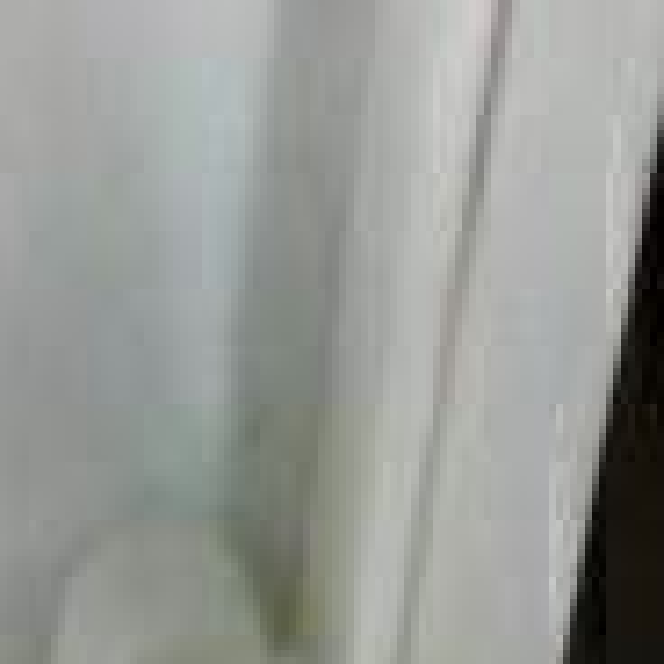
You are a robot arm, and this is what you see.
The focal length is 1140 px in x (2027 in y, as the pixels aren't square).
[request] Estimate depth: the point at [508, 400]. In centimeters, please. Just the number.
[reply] 14.1
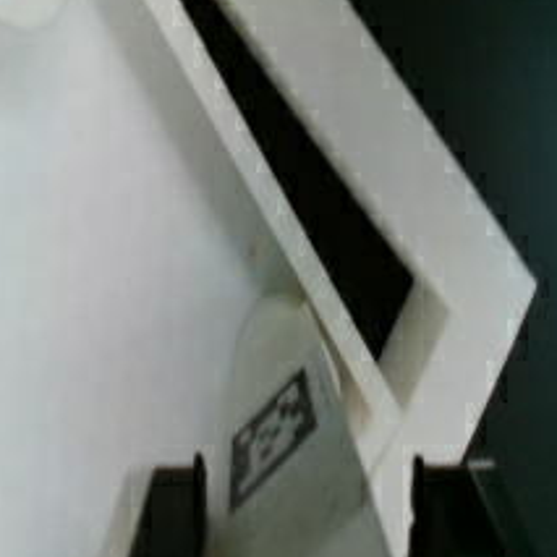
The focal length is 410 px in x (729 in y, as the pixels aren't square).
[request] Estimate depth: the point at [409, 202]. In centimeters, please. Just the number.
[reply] 11.8
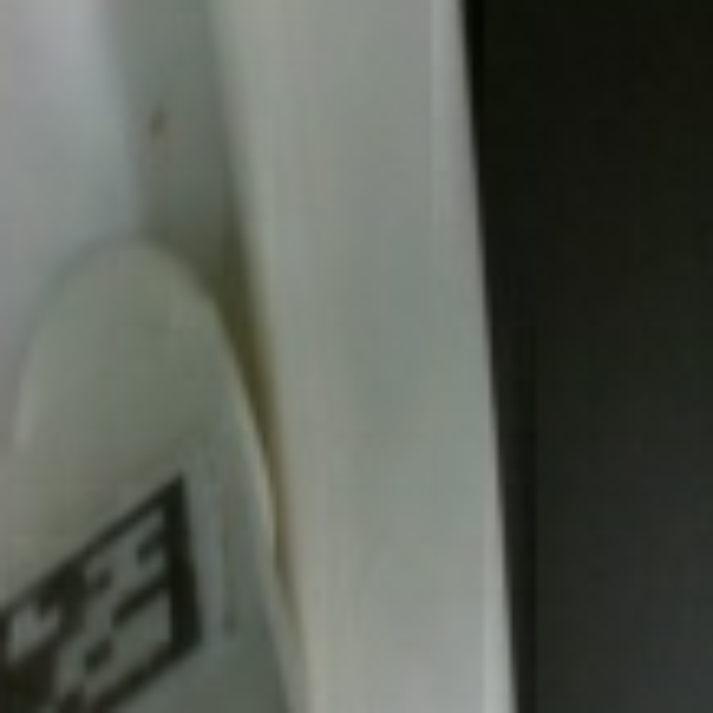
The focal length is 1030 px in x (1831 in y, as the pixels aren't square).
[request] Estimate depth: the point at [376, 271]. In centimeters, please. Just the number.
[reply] 12.4
